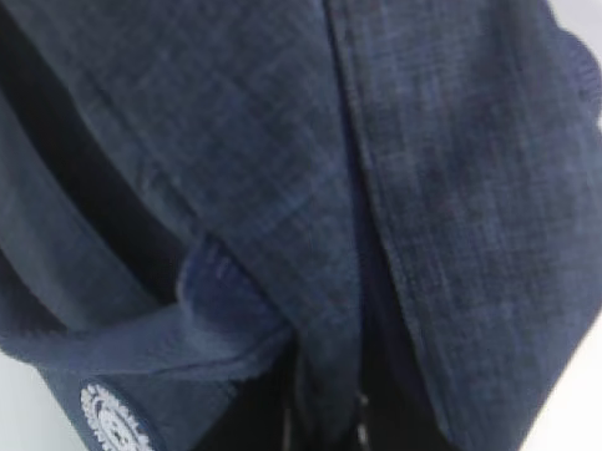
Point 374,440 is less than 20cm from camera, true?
Yes
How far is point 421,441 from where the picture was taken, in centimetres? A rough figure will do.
8cm
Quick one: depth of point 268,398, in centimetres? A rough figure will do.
9cm
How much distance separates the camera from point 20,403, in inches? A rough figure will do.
8in
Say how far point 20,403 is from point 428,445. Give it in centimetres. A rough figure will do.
18cm
